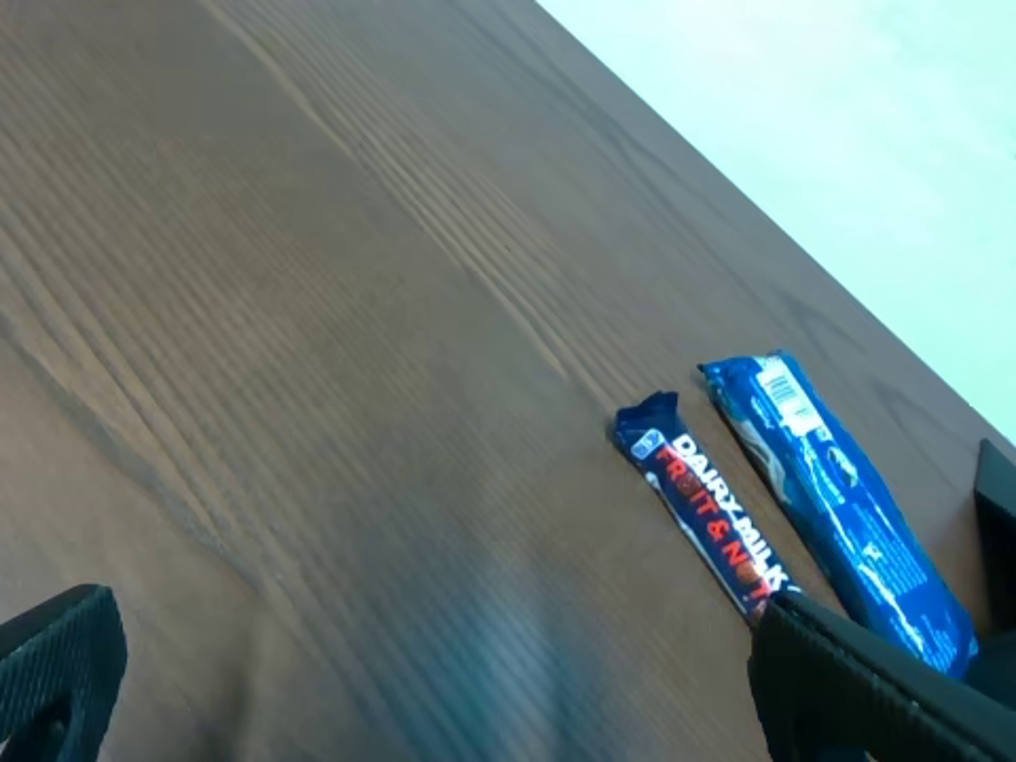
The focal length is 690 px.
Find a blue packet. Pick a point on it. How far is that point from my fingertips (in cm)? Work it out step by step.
Where the fingertips would meet: at (425, 626), depth ≈ 9.5 cm
Blue packet: at (811, 462), depth ≈ 33.2 cm
Ahead = object depth − fingertip depth = 33.2 − 9.5 = 23.7 cm
Right of the fingertips ≈ 18.5 cm
Down from the fingertips ≈ 0.5 cm
Distance = √(ahead² + right² + down²) = √(23.7² + 18.5² + 0.5²) = 30.1 cm
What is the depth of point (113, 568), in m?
0.199
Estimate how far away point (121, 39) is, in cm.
33.4
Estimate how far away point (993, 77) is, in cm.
46.6
